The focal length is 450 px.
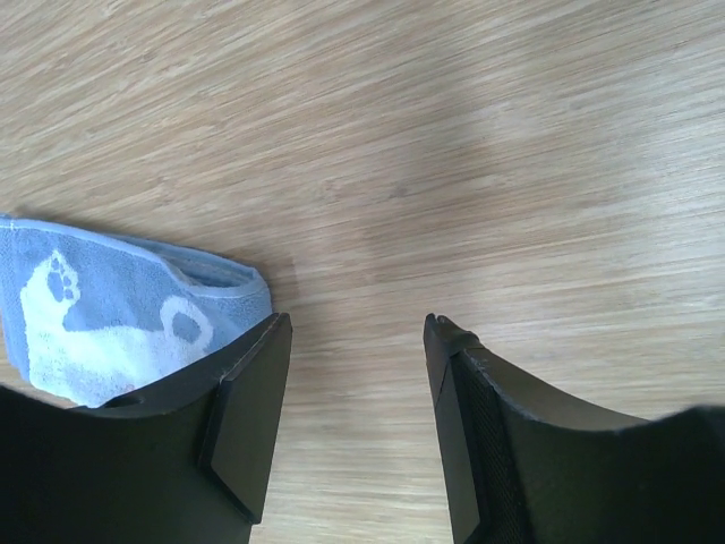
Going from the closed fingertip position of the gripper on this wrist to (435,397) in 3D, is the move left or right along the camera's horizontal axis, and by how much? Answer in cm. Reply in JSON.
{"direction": "right", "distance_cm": 2.5}

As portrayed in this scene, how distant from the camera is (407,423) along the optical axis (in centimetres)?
25.0

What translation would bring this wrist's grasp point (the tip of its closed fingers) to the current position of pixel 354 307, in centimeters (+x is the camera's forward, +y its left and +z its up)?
(8.8, 0.3, -0.1)

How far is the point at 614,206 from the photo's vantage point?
0.18m

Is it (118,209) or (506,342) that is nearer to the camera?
(506,342)

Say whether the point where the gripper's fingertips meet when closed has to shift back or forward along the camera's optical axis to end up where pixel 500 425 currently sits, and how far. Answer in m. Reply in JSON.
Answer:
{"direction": "back", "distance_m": 0.078}

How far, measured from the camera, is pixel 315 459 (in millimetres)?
284

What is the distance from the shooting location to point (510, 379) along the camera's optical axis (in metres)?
0.09

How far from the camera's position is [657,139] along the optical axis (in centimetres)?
16.7

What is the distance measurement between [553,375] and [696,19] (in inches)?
5.95

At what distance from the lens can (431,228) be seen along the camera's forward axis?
20.9 cm

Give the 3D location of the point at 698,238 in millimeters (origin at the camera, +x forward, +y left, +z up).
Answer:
(173, -132, 13)

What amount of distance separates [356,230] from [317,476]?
0.17 metres

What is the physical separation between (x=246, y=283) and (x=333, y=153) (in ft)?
0.28

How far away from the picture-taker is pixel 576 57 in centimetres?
16.8

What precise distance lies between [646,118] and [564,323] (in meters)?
0.09

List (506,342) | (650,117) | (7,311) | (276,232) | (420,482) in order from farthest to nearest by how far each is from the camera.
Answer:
(7,311) → (420,482) → (276,232) → (506,342) → (650,117)

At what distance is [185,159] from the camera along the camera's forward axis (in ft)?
0.80

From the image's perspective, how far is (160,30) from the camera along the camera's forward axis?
0.738ft

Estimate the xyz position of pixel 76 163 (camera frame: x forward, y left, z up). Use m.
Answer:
(0.274, 0.180, 0.067)

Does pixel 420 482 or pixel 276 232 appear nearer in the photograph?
pixel 276 232

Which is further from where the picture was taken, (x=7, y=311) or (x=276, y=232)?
(x=7, y=311)

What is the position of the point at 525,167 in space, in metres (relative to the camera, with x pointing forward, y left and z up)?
(0.187, -0.068, 0.044)

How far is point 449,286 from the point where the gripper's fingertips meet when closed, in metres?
0.08

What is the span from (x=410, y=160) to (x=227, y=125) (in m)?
0.10

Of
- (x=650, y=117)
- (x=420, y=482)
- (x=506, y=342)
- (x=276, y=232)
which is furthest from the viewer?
(x=420, y=482)

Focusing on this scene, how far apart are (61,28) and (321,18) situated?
6.28 inches
